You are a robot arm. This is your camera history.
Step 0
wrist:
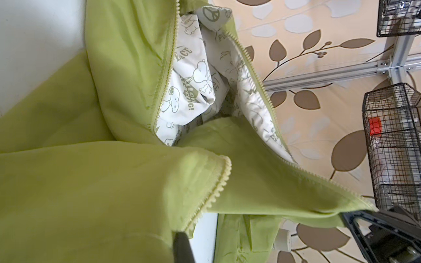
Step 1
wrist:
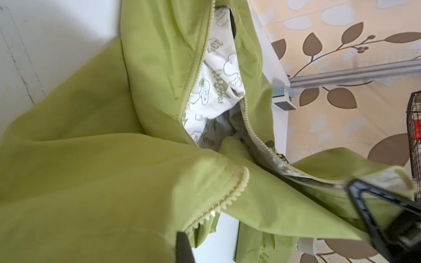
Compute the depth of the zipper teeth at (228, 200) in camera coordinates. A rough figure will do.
Approximately 14 cm

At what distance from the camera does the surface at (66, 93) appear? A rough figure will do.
Approximately 19 cm

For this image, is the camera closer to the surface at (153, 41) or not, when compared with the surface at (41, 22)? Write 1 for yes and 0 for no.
0

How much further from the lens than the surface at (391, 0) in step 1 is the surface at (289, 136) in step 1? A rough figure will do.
Approximately 32 cm

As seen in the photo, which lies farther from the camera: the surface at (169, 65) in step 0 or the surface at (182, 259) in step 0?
The surface at (169, 65) in step 0

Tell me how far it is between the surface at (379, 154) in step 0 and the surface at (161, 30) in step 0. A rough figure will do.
Approximately 69 cm

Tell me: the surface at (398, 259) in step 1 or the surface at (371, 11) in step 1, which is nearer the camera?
The surface at (398, 259) in step 1

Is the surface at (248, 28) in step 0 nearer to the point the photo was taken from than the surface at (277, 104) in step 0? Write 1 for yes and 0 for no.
1

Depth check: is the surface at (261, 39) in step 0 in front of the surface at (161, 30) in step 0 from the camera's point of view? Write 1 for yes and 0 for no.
0

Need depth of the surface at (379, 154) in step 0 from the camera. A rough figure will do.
Approximately 69 cm

